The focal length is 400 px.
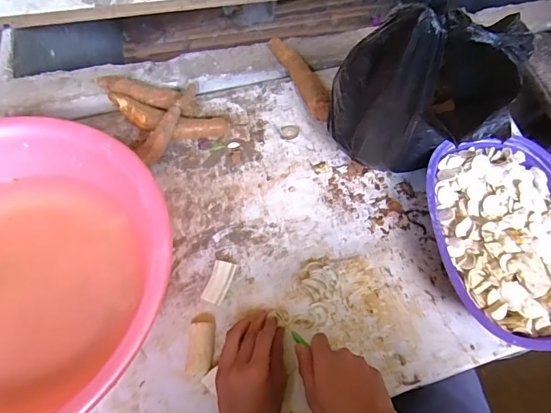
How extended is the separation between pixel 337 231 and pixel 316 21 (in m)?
1.305

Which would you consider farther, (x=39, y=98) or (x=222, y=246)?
(x=39, y=98)

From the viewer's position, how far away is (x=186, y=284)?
0.564 m

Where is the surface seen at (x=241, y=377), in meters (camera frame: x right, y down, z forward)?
(-0.035, 0.187, 0.442)

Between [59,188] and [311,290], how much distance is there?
1.278 ft

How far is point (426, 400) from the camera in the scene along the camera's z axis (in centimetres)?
49.6

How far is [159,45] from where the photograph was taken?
5.098 ft

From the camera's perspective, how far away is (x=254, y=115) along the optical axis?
69.7cm

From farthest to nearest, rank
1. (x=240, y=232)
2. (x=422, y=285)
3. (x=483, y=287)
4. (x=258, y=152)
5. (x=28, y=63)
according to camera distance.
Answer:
(x=28, y=63) → (x=258, y=152) → (x=240, y=232) → (x=422, y=285) → (x=483, y=287)

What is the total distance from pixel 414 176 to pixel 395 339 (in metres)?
0.256

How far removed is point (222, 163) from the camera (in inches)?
25.82

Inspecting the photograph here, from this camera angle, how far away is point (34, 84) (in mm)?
729

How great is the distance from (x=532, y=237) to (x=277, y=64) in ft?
1.693

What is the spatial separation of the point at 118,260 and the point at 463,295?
1.525 feet

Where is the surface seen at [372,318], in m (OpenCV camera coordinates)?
(0.132, 0.150, 0.526)

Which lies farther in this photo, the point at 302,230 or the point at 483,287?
the point at 302,230

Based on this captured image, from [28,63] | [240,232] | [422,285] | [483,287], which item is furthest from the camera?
[28,63]

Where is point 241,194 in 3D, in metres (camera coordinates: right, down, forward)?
(-0.051, -0.019, 0.626)

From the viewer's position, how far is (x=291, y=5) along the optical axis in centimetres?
158.7

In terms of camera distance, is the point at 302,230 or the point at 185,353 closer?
the point at 185,353

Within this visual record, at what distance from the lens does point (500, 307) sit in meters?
0.463

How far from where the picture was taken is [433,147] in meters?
0.568

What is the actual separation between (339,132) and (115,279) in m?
0.377
